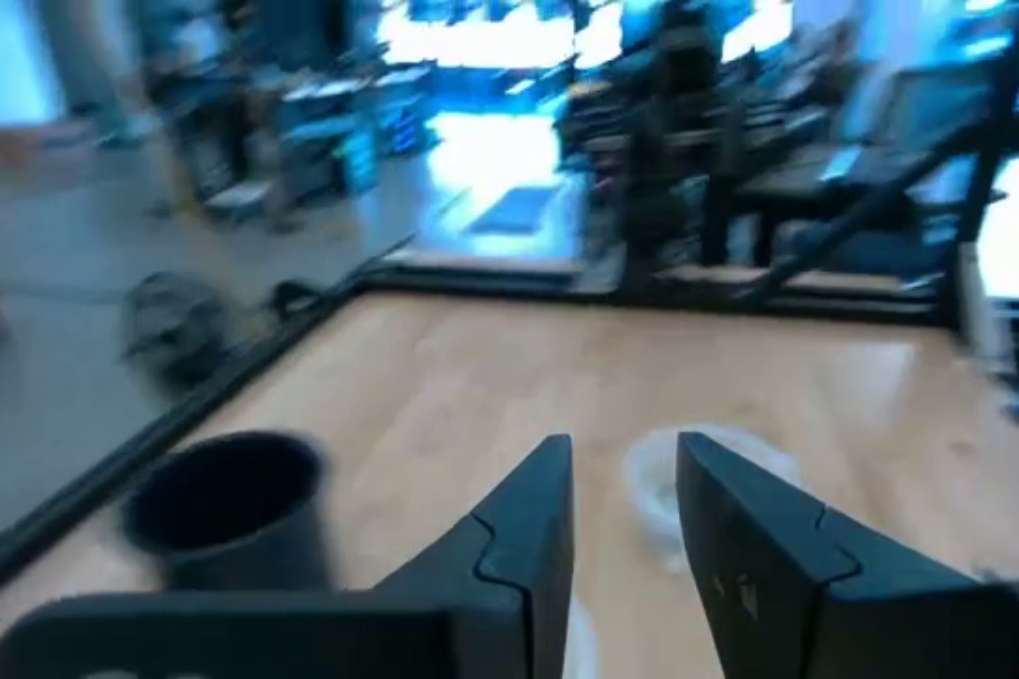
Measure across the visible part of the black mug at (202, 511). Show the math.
Real size ~ 9.5 cm
Endpoints: (123, 511), (317, 511)
Size in the image = 317 - 123 = 194 px
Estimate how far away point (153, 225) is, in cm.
431.7
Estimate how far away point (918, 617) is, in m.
0.044
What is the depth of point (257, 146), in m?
4.222
